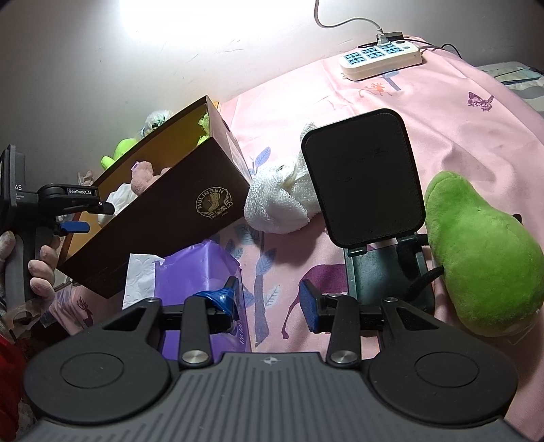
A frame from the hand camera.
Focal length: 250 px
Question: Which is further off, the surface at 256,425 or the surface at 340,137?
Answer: The surface at 340,137

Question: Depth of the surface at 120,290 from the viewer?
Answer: 0.354 meters

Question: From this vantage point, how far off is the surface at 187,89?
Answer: 0.608 meters

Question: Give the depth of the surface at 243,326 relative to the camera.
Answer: 0.217 meters

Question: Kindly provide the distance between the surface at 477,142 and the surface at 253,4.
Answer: 0.565 meters

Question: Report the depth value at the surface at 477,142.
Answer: 0.220 meters

